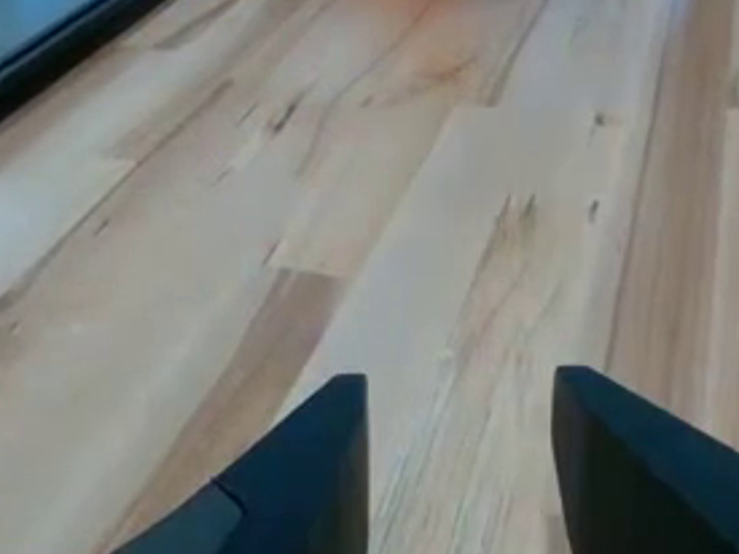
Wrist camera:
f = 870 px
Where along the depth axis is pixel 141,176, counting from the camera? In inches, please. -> around 16.8 inches
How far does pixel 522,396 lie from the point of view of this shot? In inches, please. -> around 11.5 inches
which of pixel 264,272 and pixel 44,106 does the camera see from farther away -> pixel 44,106
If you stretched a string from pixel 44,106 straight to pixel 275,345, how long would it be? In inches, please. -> around 10.3 inches
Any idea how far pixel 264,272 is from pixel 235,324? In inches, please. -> around 1.3 inches
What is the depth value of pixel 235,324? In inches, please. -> around 13.0 inches
